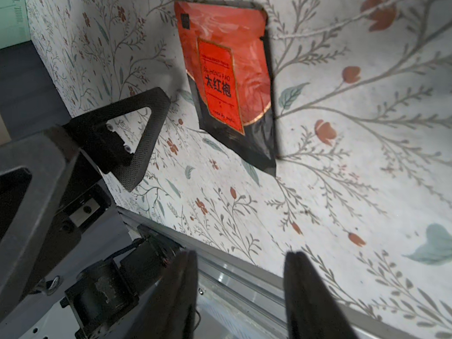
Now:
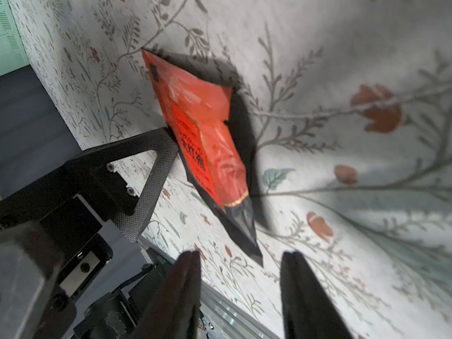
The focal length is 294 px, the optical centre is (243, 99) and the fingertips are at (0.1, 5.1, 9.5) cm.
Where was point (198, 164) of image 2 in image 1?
[223, 93]
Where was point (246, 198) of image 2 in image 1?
[267, 113]
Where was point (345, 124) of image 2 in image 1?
[354, 29]
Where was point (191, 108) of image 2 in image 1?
[227, 37]
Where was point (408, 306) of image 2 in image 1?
[391, 183]
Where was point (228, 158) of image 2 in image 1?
[256, 76]
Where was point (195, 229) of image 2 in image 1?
[201, 180]
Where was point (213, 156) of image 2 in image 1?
[242, 77]
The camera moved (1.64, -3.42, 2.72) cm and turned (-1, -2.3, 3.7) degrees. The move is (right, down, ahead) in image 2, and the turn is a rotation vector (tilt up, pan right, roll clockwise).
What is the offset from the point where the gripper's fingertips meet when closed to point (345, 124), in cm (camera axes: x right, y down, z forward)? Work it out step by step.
Same point in image 1: (354, 29)
Lens distortion: small
Without the rotation = (354, 29) rotated by (1, 2.3, -3.7) degrees = (363, 15)
Disparity in y = 15 - 124 = -109 px
Pixels from centre = 15 - 99 = -84 px
Depth = (focal length × move down - pixels from centre × move ahead) / disparity = (294 × (-3.42) - (-84) × 2.72) / (-109) = (-1005.48 - (-228.48)) / (-109) = -777 / (-109) = 7.1 cm
Right of the camera = (x - centre x) × depth / focal length = (345 - 243) × 7.1 / 294 = 2.5 cm
Down from the camera = (y - centre y) × depth / focal length = (124 - 99) × 7.1 / 294 = 0.6 cm
Offset = (right, down, depth) - fingertips = (2.5, 0.6, 7.1) - (0.1, 5.1, 9.5) = (2.4, -4.5, -2.4) cm
Would closing now pinch that exact spot? no
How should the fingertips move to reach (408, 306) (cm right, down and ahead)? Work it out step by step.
Same point in image 1: (391, 183)
Lens distortion: small
Without the rotation = (391, 183) rotated by (1, 2.3, -3.7) degrees = (410, 169)
Disparity in y = 169 - 306 = -137 px
Pixels from centre = 169 - 99 = 70 px
Depth = (focal length × move down - pixels from centre × move ahead) / disparity = (294 × (-3.42) - 70 × 2.72) / (-137) = (-1005.48 - 190.4) / (-137) = -1195.88 / (-137) = 8.7 cm
Right of the camera ≈ 4.9 cm
Down from the camera ≈ 5.8 cm
Offset = (right, down, depth) - fingertips = (4.9, 5.8, 8.7) - (0.1, 5.1, 9.5) = (4.8, 0.7, -0.8) cm
Would closing now pinch that exact spot? maybe
